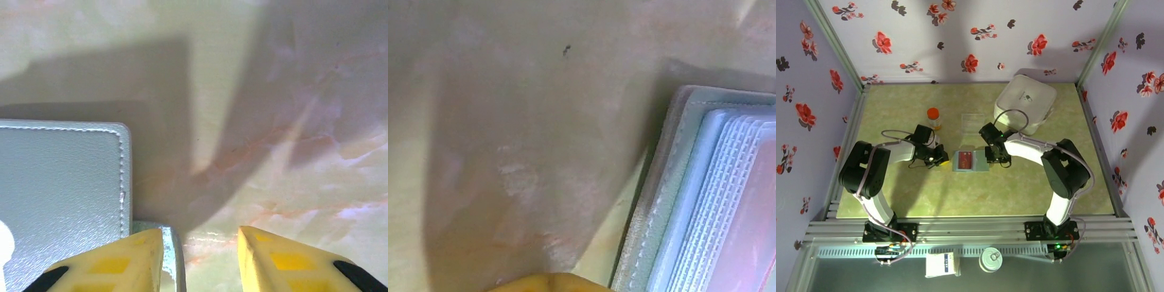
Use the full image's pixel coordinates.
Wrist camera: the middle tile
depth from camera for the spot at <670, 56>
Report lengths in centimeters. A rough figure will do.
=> Approximately 9 centimeters.
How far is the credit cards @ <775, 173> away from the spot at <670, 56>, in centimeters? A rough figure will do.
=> Approximately 5 centimeters.
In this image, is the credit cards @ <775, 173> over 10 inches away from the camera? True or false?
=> False.
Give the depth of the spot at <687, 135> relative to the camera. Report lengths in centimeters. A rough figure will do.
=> Approximately 10 centimeters.
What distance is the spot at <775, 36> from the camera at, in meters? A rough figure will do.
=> Approximately 0.12 meters.
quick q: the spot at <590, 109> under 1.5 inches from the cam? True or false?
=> False.
